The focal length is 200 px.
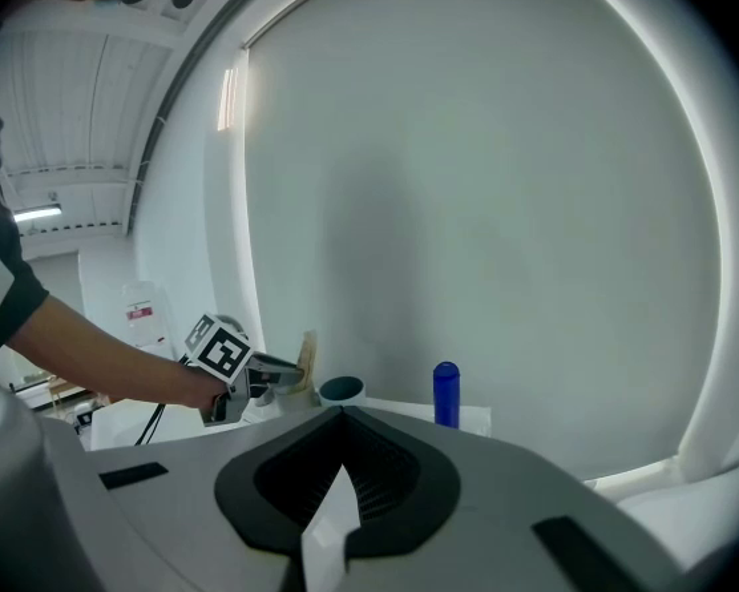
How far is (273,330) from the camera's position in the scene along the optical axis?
0.659 m

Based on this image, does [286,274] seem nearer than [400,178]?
No

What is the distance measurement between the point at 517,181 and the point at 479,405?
0.507 meters

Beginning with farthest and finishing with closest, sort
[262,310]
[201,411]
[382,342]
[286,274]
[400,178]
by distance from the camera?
[262,310]
[286,274]
[382,342]
[400,178]
[201,411]

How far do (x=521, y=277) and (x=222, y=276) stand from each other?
82.6 cm

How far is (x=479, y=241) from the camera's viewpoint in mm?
389

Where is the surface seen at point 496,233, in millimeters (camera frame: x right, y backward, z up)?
(262, -373, 129)

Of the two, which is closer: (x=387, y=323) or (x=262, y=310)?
(x=387, y=323)

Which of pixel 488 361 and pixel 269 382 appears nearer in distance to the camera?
pixel 269 382

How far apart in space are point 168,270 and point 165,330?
50.6 cm

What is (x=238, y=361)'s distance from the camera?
238 millimetres

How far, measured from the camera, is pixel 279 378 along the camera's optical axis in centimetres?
30.1

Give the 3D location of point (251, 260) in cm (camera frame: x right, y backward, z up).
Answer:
(-42.7, -65.5, 13.5)

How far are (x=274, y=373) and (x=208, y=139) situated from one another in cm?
84.6

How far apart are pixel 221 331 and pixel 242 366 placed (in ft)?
0.190

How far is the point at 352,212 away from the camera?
484mm

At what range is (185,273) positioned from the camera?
640 millimetres

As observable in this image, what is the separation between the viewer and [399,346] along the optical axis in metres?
0.486

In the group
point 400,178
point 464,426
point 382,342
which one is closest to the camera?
point 464,426

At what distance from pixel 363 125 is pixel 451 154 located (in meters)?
0.240

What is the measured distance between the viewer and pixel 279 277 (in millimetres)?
609

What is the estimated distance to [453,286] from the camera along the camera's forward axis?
0.422 metres

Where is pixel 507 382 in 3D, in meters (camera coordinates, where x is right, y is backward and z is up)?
(0.320, -0.396, -0.194)
